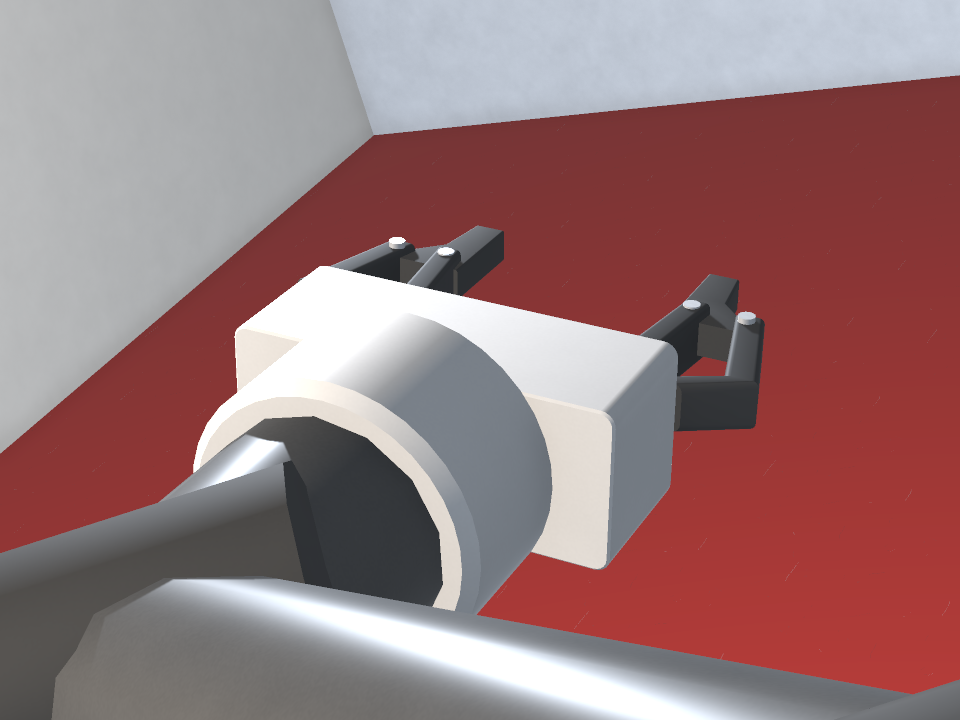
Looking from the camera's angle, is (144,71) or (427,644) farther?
(144,71)

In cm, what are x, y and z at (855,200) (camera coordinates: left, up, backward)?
(-56.6, 24.0, -316.5)

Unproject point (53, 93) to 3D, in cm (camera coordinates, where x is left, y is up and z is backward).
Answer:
(68.2, 42.6, -336.1)

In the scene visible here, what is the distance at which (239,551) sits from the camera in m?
0.38

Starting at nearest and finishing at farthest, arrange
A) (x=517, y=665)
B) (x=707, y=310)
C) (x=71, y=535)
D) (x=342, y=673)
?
1. (x=517, y=665)
2. (x=342, y=673)
3. (x=71, y=535)
4. (x=707, y=310)

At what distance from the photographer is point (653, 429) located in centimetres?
49.0

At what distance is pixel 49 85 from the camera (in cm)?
335.3

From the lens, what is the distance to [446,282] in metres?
0.56

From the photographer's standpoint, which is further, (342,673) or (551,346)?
(551,346)

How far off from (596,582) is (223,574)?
204.8 centimetres

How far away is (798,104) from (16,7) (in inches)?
51.77

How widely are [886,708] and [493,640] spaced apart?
0.286ft

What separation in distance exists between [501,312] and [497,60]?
344.6 cm

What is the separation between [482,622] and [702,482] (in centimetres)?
225.2

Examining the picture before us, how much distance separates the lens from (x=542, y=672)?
26.8cm

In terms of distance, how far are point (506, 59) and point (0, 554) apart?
355.9 cm

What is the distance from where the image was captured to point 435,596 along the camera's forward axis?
449 millimetres

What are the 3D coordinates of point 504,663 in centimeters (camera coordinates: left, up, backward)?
(-0.3, -4.0, -27.6)

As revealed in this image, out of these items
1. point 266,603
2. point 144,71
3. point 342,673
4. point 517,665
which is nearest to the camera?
point 517,665

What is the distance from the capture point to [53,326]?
10.976ft

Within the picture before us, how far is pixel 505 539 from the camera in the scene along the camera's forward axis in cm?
45.6

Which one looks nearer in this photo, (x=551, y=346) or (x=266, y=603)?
(x=266, y=603)

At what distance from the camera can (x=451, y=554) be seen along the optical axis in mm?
444
